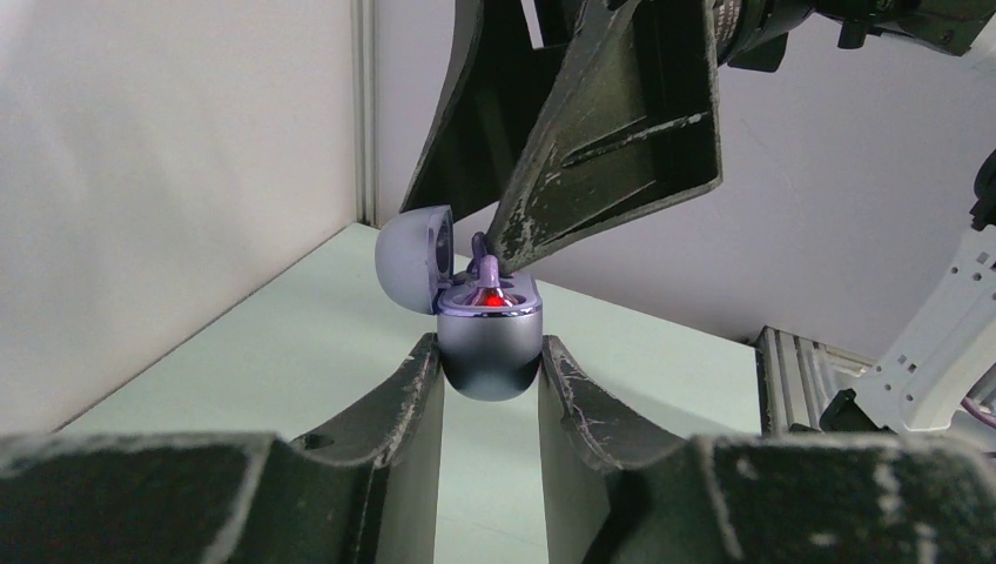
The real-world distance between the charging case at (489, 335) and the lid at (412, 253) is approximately 3 cm.
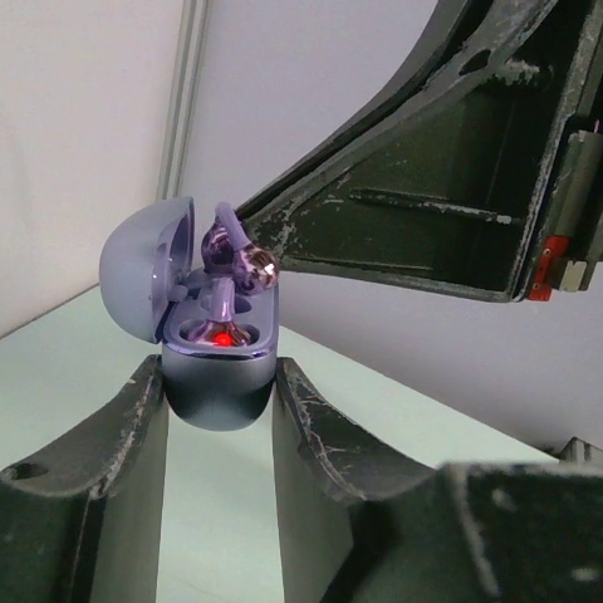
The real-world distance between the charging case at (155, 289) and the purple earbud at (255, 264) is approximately 3 cm.
